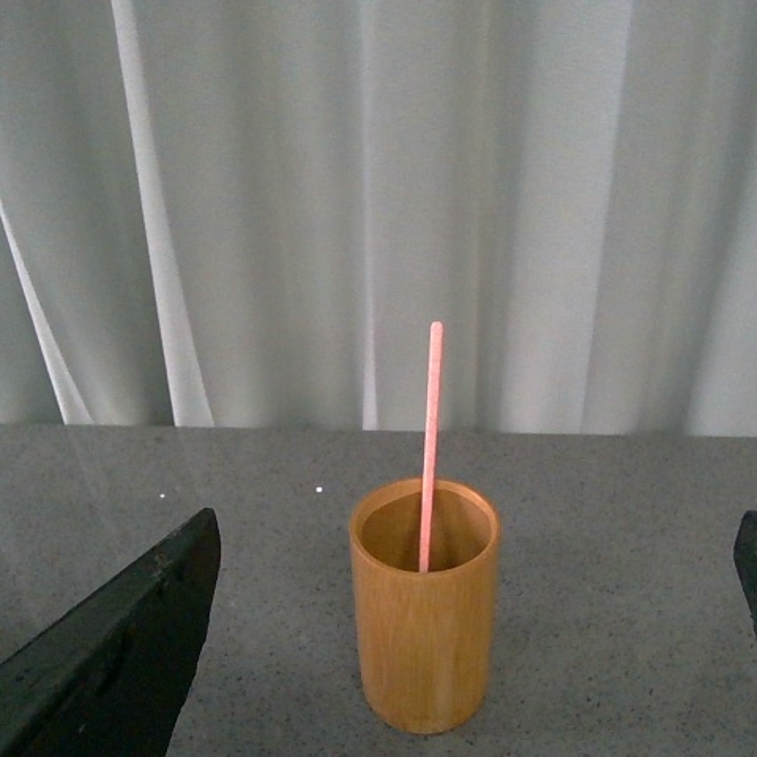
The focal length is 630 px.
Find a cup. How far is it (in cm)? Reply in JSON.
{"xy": [425, 623], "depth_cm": 31.8}
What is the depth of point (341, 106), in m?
0.524
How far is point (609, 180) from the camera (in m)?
0.507
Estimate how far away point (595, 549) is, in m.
0.502
